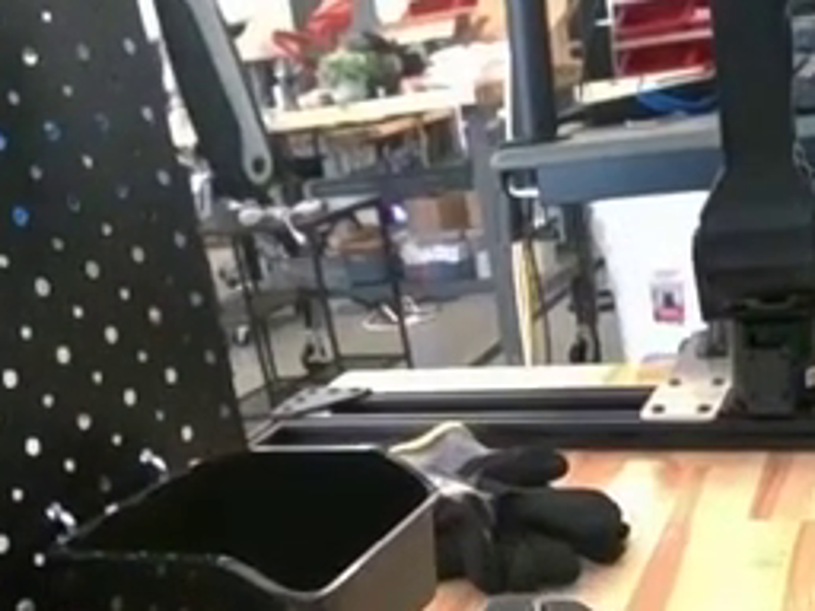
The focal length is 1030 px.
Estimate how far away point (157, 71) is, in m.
0.412
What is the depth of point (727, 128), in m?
0.573
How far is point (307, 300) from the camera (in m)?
3.582
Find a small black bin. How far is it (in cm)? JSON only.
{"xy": [249, 577], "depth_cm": 31.2}
